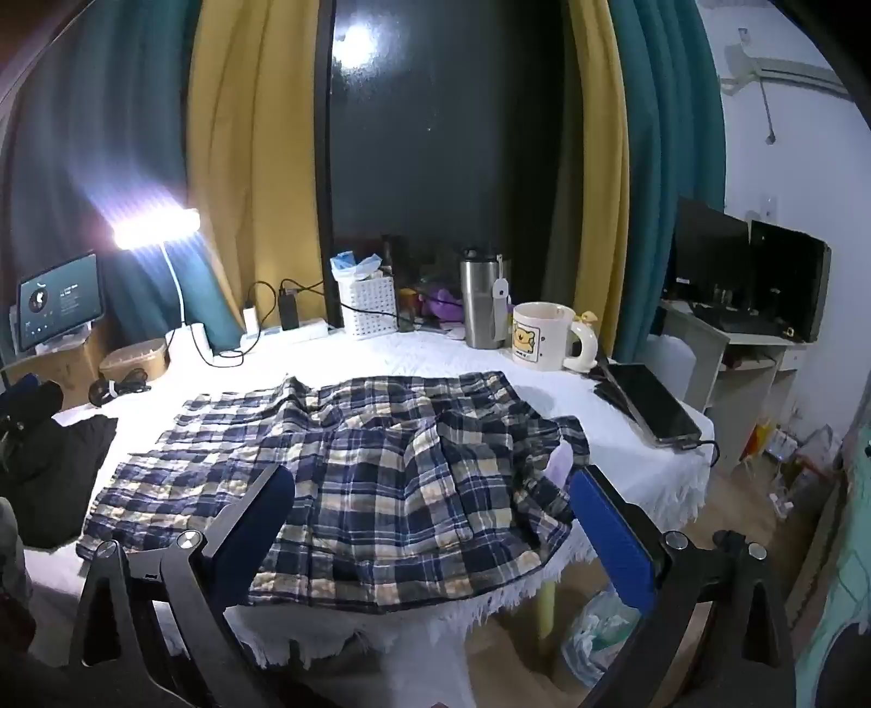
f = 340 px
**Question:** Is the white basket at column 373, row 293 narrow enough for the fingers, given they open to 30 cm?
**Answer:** Yes.

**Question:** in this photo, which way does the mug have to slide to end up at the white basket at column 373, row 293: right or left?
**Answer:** Left.

